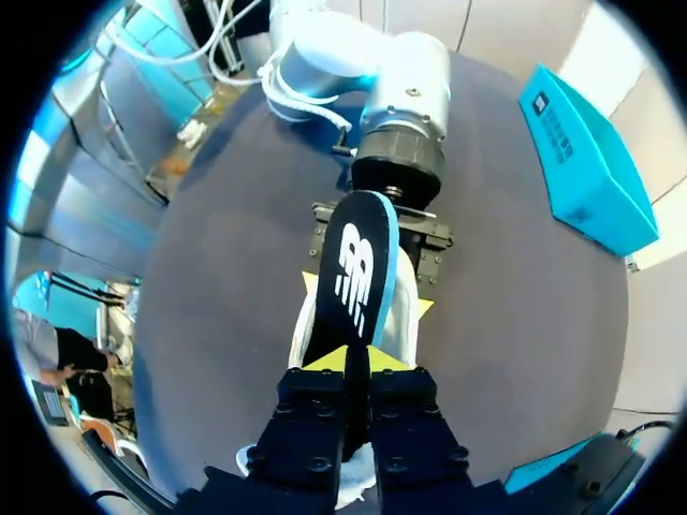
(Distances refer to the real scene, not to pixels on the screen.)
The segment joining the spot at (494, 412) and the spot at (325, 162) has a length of 39.9 cm.
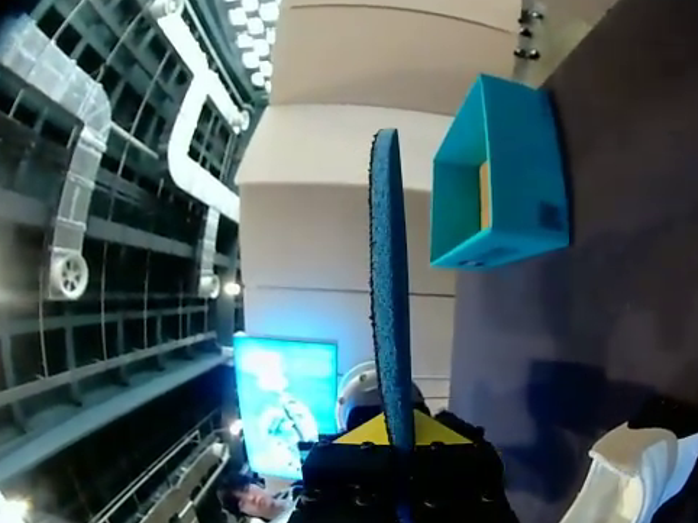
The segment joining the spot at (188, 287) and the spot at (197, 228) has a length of 122.7 cm.
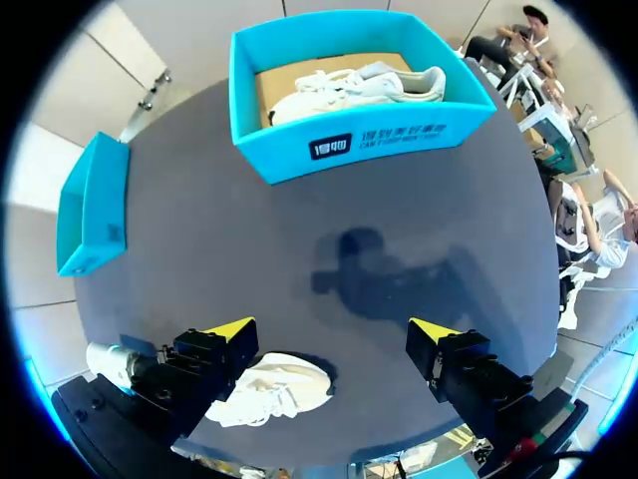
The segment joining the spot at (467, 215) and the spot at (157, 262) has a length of 61.3 cm.
